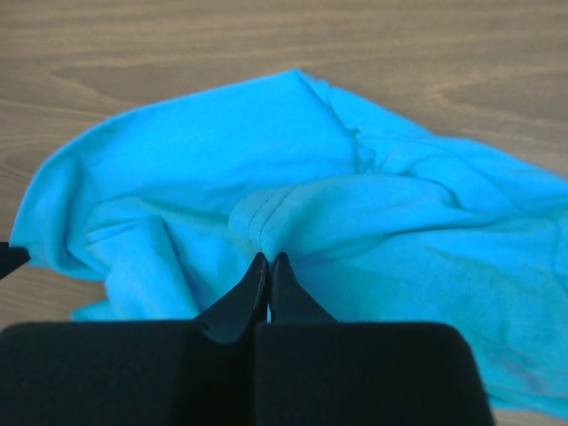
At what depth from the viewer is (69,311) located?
280 mm

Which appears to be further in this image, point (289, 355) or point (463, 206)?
point (463, 206)

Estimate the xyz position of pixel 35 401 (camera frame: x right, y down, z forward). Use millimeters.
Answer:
(-22, 16, 30)

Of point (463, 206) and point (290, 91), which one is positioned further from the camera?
point (290, 91)

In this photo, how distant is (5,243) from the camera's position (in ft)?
0.766

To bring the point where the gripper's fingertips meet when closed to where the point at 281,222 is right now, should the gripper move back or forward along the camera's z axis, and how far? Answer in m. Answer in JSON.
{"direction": "forward", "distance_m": 0.025}

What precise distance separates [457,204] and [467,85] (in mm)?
68

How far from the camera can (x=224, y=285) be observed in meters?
0.209

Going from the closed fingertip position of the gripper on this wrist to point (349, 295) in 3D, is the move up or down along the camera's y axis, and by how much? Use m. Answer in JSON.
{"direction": "down", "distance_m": 0.023}

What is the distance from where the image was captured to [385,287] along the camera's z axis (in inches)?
7.31

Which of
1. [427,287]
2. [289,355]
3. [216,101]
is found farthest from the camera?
[216,101]

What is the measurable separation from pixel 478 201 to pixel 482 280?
1.61 inches

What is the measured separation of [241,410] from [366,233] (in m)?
0.133

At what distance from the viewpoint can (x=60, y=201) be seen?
0.241 metres

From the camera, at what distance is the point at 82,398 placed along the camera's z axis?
0.030 metres

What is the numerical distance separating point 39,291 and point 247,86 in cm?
24.3

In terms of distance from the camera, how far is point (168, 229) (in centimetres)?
22.6

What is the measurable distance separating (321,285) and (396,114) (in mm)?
106

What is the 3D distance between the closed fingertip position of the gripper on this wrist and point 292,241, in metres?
0.030

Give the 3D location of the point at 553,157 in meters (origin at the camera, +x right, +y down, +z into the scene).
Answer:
(0.142, -0.030, 0.183)

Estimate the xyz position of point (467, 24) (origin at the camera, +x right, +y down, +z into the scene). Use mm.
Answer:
(102, -107, 194)

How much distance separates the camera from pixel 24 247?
0.795ft

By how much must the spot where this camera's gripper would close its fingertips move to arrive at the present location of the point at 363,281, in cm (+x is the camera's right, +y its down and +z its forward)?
(4.8, 1.6, 3.9)

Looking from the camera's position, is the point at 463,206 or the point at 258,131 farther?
the point at 258,131

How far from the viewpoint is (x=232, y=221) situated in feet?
0.665

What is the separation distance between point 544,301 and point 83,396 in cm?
20.4

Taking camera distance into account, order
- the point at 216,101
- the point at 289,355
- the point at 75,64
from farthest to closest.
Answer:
the point at 75,64, the point at 216,101, the point at 289,355
